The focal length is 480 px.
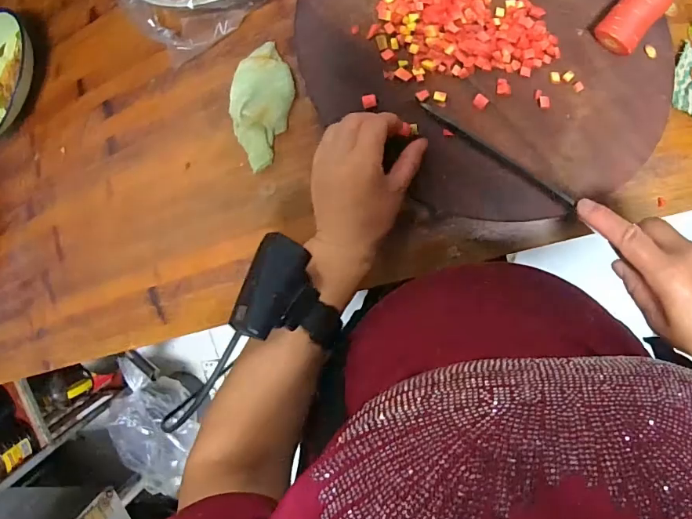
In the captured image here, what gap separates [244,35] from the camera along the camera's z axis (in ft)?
1.450

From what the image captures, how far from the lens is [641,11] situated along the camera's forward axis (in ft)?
1.017

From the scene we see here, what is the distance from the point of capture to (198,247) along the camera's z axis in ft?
1.624

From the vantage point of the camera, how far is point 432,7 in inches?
14.38

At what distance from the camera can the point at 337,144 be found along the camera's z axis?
36.8cm

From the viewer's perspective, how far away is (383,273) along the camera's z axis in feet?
1.472

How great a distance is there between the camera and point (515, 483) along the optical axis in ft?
0.490

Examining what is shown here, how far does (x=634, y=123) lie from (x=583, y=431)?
0.314 meters

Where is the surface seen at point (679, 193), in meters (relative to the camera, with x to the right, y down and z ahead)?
(0.326, -0.072, 0.390)

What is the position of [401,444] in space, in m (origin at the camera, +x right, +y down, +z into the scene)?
(0.021, 0.071, 0.176)

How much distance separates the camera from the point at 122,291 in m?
0.528

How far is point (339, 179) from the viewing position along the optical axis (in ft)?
1.184

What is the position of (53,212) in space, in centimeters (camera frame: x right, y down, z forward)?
(-38.1, -6.8, 54.1)
